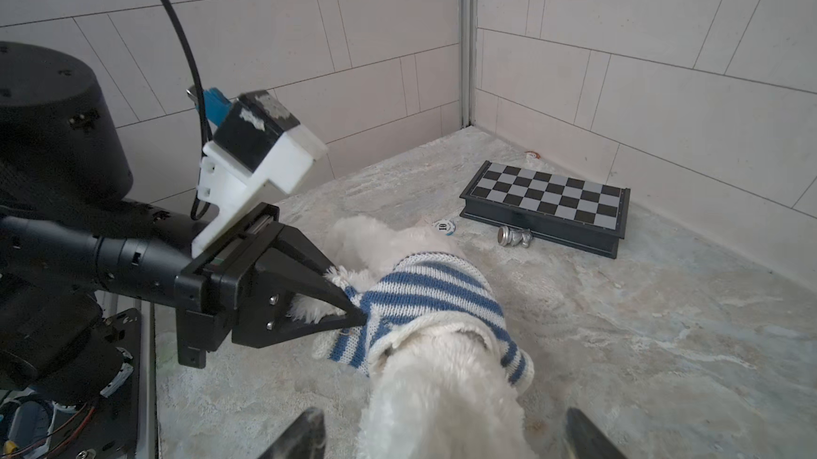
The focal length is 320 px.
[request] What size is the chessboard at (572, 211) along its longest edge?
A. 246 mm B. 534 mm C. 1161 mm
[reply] A. 246 mm
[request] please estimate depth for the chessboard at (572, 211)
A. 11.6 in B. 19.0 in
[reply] B. 19.0 in
